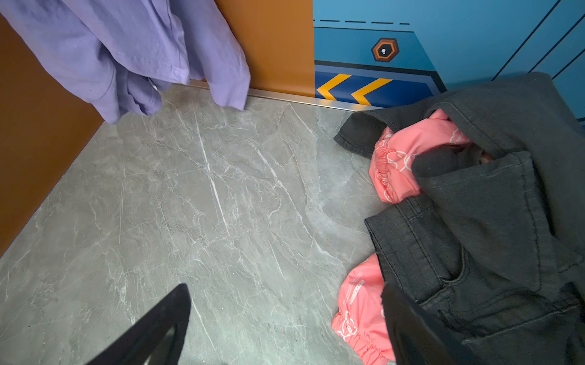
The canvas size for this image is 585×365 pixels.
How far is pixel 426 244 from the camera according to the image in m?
0.279

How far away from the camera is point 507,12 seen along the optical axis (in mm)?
285

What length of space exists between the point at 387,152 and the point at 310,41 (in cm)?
25.6

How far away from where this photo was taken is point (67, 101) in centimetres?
55.8

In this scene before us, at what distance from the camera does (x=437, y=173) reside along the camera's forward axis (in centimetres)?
26.9

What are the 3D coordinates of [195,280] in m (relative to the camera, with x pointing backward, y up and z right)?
(-0.370, -0.176, -0.162)

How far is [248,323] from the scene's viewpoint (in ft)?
1.084

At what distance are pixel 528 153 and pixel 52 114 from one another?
0.945m

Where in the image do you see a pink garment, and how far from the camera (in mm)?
(398, 164), 317 mm

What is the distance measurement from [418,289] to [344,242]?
0.117 metres

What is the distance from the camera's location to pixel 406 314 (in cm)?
7.5

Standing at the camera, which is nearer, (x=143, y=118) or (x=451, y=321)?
(x=451, y=321)

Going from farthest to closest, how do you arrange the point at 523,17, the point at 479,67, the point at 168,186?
the point at 168,186 → the point at 479,67 → the point at 523,17

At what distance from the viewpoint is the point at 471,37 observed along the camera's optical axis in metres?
0.319

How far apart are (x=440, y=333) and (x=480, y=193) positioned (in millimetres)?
252

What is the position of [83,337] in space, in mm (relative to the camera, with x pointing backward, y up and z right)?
(-360, -266, -357)

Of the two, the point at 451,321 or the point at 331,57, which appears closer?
the point at 451,321

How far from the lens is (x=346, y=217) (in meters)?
0.373
